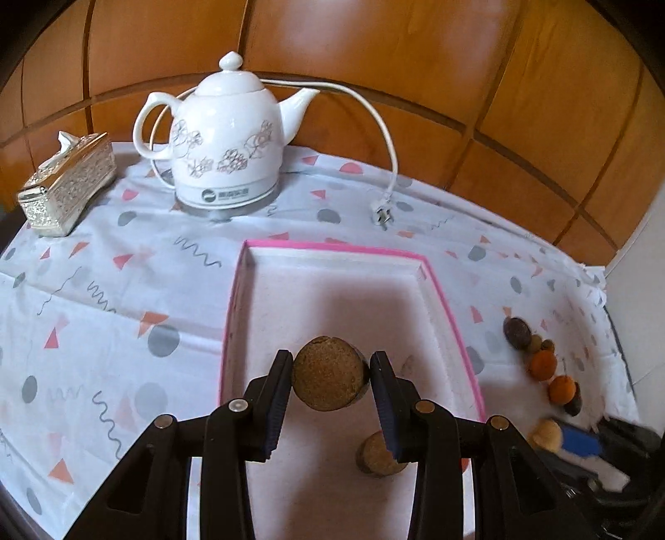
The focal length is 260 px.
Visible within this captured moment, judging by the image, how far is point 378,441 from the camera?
0.140 meters

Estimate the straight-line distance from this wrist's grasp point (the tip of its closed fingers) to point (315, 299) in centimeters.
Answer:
10.4

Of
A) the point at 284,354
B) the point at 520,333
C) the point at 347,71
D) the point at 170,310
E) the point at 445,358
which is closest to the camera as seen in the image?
the point at 284,354

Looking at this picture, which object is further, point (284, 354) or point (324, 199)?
point (324, 199)

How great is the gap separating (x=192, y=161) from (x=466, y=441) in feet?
1.022

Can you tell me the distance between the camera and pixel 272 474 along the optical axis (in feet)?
0.436

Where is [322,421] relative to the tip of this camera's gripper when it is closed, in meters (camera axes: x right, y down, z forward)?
(-0.005, 0.059, 0.034)

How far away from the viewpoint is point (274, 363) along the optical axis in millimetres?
106

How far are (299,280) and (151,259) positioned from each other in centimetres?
16.3

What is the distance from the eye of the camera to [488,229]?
0.416 metres

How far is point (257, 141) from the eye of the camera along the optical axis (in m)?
0.234

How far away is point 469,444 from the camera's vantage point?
0.204 feet

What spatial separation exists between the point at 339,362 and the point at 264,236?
0.192 m

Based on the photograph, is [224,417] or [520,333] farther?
[520,333]

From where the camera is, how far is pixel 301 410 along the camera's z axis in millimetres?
167

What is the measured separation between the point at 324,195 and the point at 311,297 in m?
0.186

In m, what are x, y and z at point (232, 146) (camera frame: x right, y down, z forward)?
(-0.101, -0.149, 0.221)

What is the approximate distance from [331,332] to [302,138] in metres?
0.322

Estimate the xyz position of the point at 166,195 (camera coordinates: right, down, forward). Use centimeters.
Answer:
(-23.4, -13.5, 29.2)

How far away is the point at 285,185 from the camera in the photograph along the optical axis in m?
0.354

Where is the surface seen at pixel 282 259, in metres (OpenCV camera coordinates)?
(-0.047, -0.029, 0.243)

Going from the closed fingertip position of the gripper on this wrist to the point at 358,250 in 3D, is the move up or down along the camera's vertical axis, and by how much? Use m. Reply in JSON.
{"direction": "up", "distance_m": 0.073}

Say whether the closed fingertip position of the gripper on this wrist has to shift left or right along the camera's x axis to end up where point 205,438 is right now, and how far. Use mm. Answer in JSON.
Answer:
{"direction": "left", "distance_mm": 36}

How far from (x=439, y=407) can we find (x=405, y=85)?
41.1cm

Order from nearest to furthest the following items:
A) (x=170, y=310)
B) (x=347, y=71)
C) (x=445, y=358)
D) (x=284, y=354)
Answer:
(x=284, y=354)
(x=170, y=310)
(x=445, y=358)
(x=347, y=71)

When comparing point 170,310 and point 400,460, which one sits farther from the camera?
point 170,310

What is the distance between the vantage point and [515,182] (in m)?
0.376
